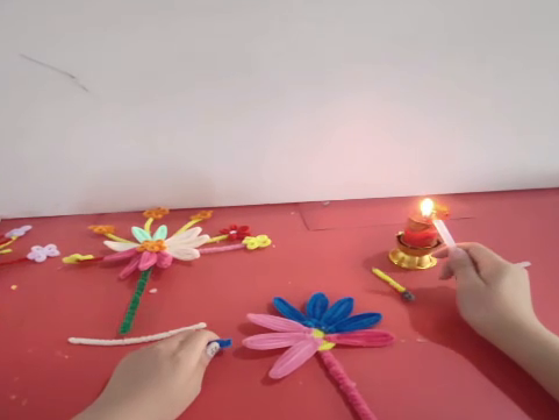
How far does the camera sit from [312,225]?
0.56 metres

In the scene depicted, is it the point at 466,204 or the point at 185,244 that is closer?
the point at 185,244

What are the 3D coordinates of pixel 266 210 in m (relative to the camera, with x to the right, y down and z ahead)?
(-0.023, 0.003, 0.602)

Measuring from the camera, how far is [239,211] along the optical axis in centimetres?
59.4

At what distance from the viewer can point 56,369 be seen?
0.32m

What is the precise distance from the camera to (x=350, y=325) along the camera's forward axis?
0.36 metres

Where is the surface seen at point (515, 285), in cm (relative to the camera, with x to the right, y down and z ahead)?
(19.8, 8.7, 33.7)

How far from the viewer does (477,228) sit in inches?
21.00

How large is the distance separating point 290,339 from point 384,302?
12.2 cm

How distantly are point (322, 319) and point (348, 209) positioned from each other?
275mm

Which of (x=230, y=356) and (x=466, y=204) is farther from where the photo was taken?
(x=466, y=204)

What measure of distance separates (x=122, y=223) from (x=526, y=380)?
0.54 meters

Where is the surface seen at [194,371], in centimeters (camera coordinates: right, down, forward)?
(-7.0, 17.6, 28.3)

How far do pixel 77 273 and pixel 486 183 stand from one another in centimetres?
63.5

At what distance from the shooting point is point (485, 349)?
1.130 ft

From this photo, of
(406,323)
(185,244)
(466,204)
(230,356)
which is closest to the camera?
(230,356)

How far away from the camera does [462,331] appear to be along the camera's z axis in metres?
0.36

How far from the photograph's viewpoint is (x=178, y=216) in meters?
0.58

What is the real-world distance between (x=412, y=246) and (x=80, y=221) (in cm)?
49.2

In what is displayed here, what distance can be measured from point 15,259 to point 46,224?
0.11 meters

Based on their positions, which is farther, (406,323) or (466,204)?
(466,204)

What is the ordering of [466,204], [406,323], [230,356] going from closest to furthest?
[230,356]
[406,323]
[466,204]

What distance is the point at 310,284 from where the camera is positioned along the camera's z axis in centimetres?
43.3
